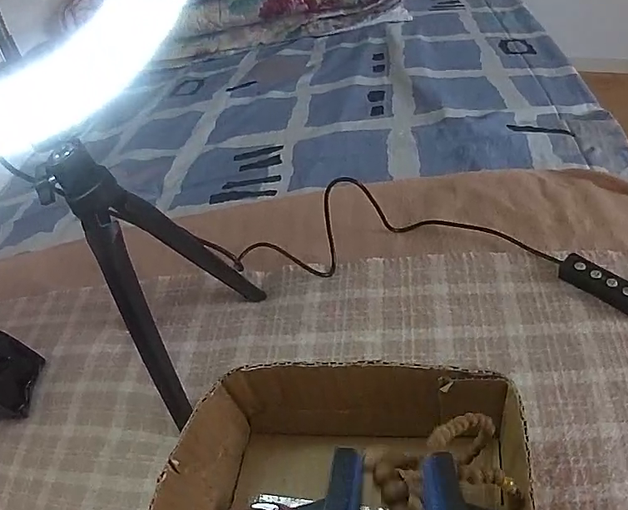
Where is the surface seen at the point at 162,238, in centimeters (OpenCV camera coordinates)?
(-10.2, -1.3, 33.4)

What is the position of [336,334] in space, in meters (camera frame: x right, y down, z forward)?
(0.016, 0.056, 0.363)

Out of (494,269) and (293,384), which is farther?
(494,269)

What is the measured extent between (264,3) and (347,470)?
3.327 ft

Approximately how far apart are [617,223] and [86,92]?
0.405 m

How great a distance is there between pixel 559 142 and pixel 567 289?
0.816 ft

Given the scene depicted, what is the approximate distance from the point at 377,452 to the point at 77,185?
23.4 centimetres

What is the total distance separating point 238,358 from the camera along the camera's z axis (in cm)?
36.9

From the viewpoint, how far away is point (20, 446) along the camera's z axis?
1.161 feet

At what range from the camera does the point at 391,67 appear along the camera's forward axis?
77.1 cm

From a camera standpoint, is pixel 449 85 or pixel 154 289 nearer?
pixel 154 289

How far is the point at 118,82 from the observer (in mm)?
221

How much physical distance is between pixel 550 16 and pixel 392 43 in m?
0.779

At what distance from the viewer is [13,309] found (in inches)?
19.53

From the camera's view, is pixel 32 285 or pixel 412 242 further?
pixel 32 285

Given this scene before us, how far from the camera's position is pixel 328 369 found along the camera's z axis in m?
0.264

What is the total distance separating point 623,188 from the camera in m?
0.419

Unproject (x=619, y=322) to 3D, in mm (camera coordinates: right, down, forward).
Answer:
(210, 42, 308)

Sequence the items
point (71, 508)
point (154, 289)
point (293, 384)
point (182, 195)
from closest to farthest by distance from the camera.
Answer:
point (293, 384) < point (71, 508) < point (154, 289) < point (182, 195)

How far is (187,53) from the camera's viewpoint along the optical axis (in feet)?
3.339

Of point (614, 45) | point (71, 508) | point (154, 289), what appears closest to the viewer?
point (71, 508)

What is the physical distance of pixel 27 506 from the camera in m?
0.309

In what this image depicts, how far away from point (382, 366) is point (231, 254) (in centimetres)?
23.9
